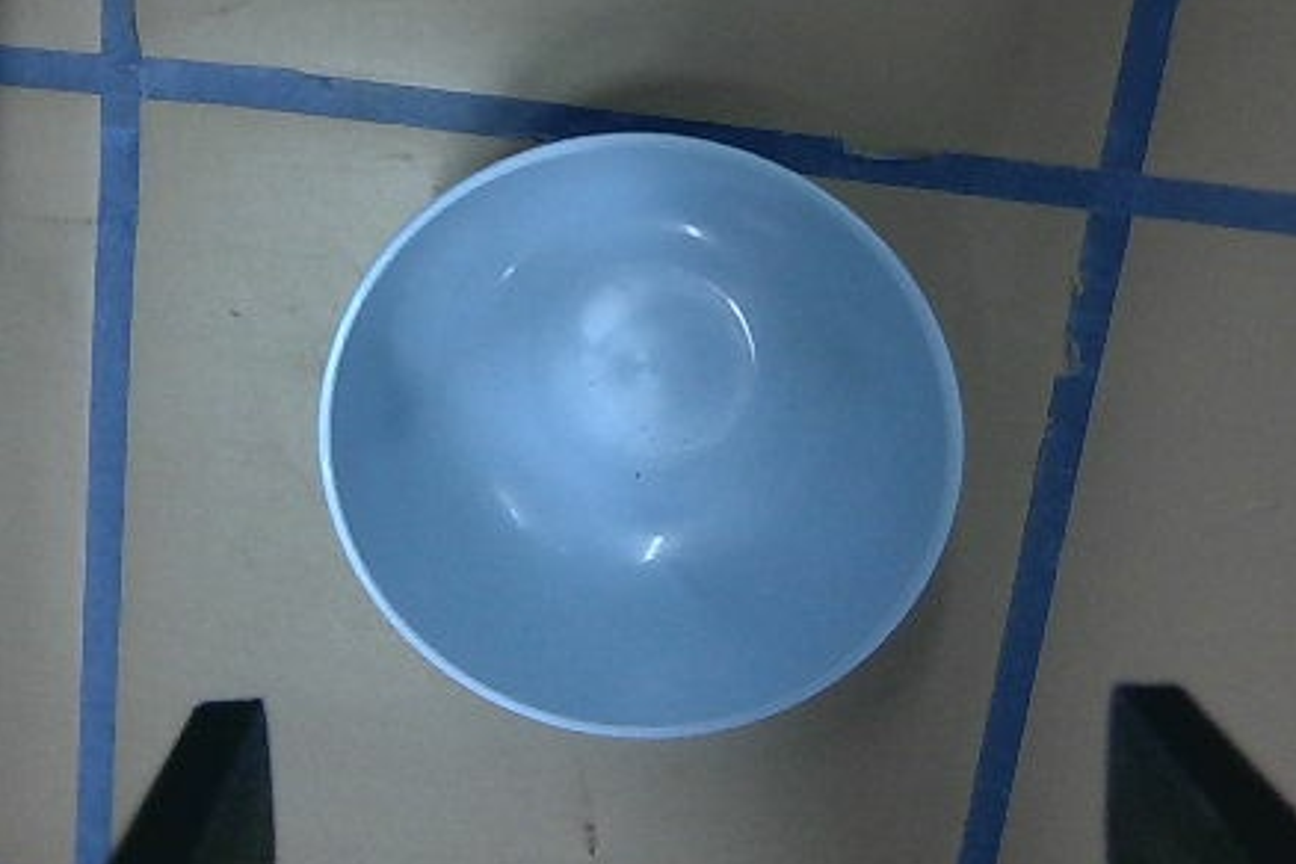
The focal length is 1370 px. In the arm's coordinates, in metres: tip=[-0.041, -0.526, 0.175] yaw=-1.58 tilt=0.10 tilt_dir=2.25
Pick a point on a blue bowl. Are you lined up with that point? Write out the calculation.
Blue bowl: at (640, 395)
Where the gripper would land: (686, 338)
Gap right in the image ≈ -0.012 m
Gap up in the image ≈ -0.014 m
Image right, in the arm's axes = (cos(yaw), sin(yaw)) = (cos(-1.58), sin(-1.58)) = (-0.009, -1.000)
Image up, in the arm's axes = (-sin(yaw), cos(yaw)) = (1.000, -0.009)
Move = gap right × image right + gap up × image up = -0.012 × (-0.009, -1.000) + (-0.014) × (1.000, -0.009) = (-0.014, 0.012) m
Goal = tip + move = (-0.041, -0.526) + (-0.014, 0.012) = (-0.055, -0.514) m
Distance to move = √((-0.014)² + 0.012²) = 0.018 m
Lined up (within 0.02 m)? 0.018 < 0.02, so yes
